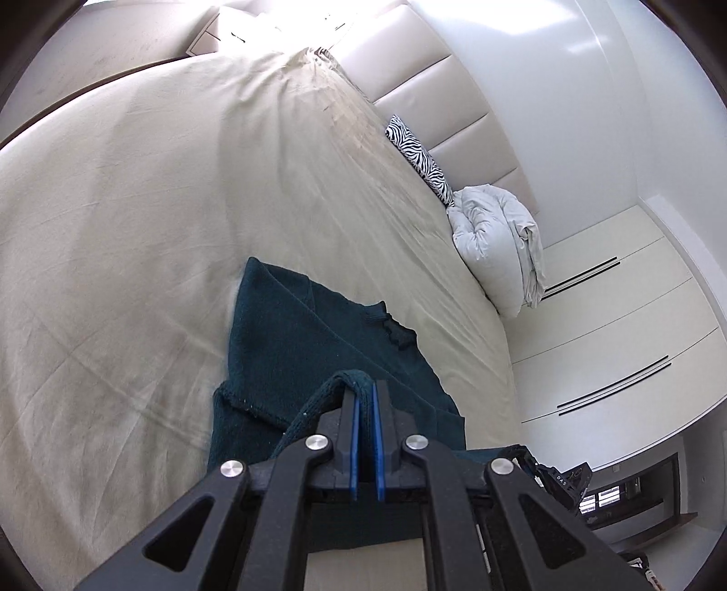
Query: Between the spot at pixel x=548, y=408 and the crumpled white duvet seen at x=495, y=245, which is at greater depth?
Result: The spot at pixel x=548, y=408 is further away.
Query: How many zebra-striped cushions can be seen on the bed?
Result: There is one zebra-striped cushion.
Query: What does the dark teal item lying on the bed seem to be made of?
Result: It seems to be made of soft fabric.
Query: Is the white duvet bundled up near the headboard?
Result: Yes, the white duvet is bundled up near the headboard.
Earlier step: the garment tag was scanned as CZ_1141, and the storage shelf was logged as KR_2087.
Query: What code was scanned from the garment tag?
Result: CZ_1141
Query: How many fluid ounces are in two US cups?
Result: Two US cups equal 16 US fluid ounces.
